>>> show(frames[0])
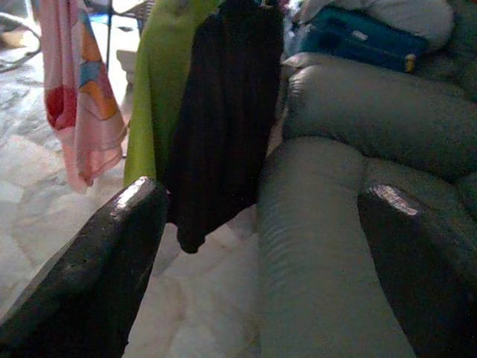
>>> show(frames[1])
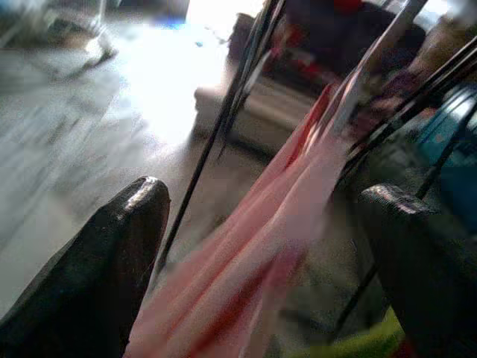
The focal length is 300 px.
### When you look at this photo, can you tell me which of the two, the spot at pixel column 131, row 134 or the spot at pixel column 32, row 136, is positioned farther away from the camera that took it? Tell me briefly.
Probably the spot at pixel column 131, row 134.

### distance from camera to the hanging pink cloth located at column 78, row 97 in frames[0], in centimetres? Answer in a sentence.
It's about 56.8 centimetres away.

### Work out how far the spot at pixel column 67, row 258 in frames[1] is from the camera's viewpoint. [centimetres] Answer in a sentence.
The camera is 6.0 centimetres from the spot at pixel column 67, row 258 in frames[1].

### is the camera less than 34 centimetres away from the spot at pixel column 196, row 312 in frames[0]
no

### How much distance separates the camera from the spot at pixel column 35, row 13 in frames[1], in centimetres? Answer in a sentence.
I'd say 113.3 centimetres.

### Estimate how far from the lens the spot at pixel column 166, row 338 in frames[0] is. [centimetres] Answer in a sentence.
Its depth is about 76.2 centimetres.

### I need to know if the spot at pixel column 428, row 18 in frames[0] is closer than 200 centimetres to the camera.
yes

